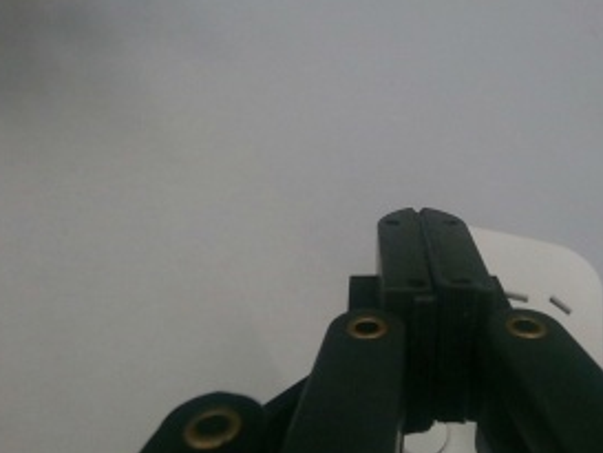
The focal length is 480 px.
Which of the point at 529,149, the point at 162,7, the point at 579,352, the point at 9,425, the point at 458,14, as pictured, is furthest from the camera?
the point at 162,7

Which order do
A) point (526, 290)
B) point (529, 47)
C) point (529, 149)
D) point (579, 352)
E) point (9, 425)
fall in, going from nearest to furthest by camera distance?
point (579, 352)
point (526, 290)
point (9, 425)
point (529, 149)
point (529, 47)

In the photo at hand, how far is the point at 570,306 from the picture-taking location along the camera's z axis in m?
0.15

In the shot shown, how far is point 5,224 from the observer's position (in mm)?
231

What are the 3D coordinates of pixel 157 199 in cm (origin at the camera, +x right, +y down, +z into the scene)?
(-6.5, -1.2, 23.2)

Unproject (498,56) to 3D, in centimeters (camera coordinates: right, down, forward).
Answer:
(11.9, -10.3, 27.5)

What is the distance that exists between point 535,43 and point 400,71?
91 millimetres

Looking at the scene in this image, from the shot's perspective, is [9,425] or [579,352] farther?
[9,425]

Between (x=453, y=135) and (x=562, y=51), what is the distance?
106 mm

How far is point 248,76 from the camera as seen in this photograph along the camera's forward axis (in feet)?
0.92

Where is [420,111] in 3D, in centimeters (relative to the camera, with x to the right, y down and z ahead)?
(6.5, -6.2, 25.2)

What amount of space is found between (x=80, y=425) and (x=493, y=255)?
6.06 inches

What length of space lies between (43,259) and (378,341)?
192mm

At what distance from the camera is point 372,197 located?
0.727ft

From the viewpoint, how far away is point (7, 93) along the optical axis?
11.21 inches

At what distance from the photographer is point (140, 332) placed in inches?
7.64

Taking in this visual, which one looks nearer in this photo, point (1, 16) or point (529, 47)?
point (529, 47)

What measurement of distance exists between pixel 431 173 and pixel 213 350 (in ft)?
0.41

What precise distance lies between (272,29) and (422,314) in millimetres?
272

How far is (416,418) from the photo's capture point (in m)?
0.08

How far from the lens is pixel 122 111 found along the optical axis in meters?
0.27

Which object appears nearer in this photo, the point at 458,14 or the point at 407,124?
the point at 407,124

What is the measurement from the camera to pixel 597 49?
10.69 inches
